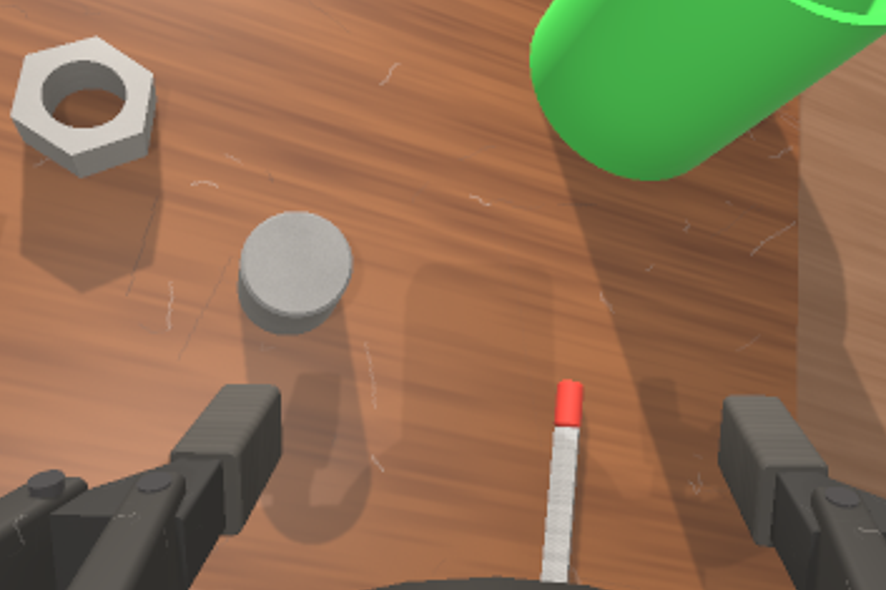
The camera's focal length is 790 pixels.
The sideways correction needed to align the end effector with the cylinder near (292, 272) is 6cm left.
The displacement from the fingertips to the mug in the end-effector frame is 5cm right, 8cm up and 8cm forward.
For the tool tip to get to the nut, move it 12cm left, 6cm up and 9cm forward.
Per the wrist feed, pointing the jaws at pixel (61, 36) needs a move up.
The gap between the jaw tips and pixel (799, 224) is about 20cm.
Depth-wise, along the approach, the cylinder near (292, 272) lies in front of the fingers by 7cm.
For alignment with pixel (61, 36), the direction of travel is left.
